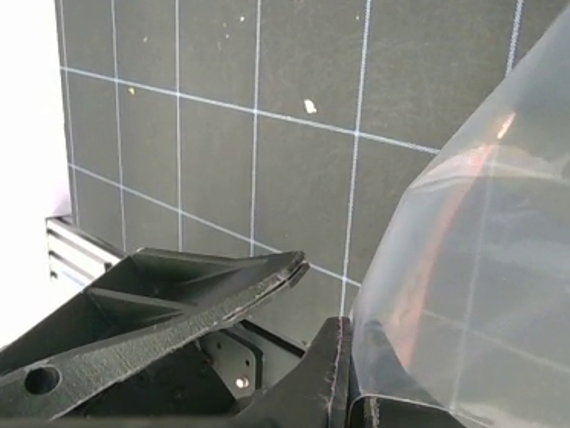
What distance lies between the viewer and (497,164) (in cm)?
33.9

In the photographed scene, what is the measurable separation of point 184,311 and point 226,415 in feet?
0.23

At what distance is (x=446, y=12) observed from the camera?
34.7 cm

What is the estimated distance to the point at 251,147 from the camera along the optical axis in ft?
1.62

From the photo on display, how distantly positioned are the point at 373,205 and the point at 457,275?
8.3 cm

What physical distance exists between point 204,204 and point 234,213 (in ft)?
0.14

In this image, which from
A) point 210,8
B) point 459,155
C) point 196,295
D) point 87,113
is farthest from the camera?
point 87,113

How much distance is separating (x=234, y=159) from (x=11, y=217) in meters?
0.38

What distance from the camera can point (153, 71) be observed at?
0.57 meters

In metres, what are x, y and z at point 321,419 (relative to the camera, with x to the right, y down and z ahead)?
(0.005, 0.027, 0.078)

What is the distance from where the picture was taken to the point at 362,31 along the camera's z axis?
394 millimetres

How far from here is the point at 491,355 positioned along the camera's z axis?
1.134 feet

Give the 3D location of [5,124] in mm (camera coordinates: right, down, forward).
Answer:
(-313, -100, 728)

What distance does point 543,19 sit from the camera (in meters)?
0.31

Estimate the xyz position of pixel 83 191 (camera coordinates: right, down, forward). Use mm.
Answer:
(-229, -24, 724)

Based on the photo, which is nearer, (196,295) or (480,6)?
(196,295)

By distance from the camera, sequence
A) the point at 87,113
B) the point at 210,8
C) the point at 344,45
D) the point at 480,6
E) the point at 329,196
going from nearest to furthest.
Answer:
the point at 480,6 < the point at 344,45 < the point at 329,196 < the point at 210,8 < the point at 87,113

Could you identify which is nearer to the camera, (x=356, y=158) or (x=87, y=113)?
(x=356, y=158)

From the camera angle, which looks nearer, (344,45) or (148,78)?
(344,45)

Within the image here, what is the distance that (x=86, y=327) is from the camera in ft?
0.69

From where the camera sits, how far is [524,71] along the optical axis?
31.6 centimetres

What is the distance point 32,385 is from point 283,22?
33.3cm

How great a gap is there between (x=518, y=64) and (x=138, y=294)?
231 mm
